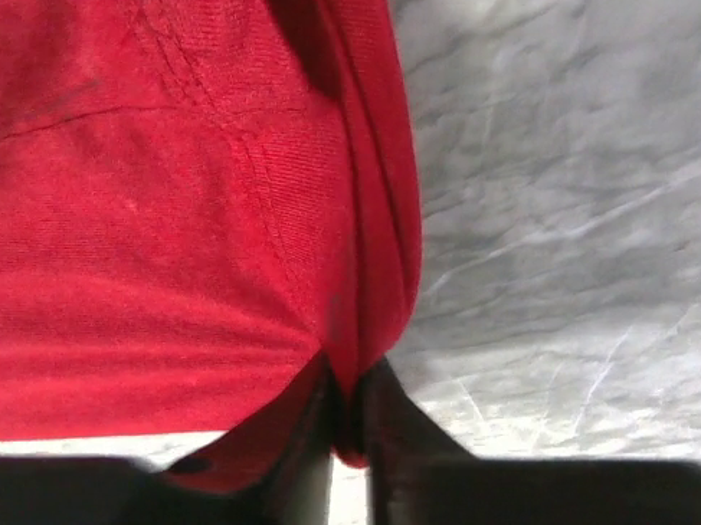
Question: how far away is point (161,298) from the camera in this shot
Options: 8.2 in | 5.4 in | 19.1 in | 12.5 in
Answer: 5.4 in

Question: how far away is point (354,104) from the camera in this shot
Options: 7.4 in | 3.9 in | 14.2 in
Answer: 3.9 in

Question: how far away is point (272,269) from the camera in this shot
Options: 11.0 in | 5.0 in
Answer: 5.0 in

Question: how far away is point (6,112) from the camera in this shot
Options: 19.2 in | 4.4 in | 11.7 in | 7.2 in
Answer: 4.4 in

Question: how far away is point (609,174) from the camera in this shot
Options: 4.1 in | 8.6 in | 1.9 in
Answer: 4.1 in

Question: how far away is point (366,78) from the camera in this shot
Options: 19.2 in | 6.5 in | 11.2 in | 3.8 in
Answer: 3.8 in

